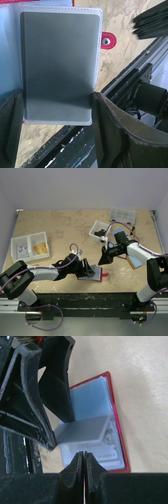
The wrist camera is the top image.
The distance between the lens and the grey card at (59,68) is 138 mm.
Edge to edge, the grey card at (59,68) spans 54 mm.
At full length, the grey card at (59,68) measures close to 87 mm.
